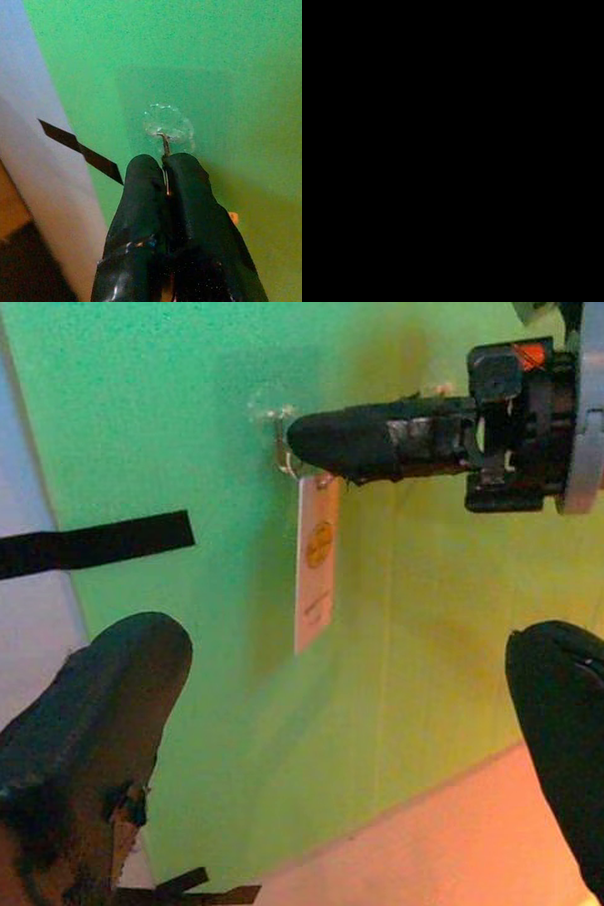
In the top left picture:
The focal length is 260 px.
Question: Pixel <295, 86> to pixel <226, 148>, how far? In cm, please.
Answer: 3.1

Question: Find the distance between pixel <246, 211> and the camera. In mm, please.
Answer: 103

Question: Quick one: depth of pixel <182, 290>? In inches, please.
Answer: 2.4

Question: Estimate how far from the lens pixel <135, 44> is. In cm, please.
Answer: 9.6

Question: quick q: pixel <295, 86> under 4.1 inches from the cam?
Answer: Yes.

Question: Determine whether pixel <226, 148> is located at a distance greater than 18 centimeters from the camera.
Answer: No.

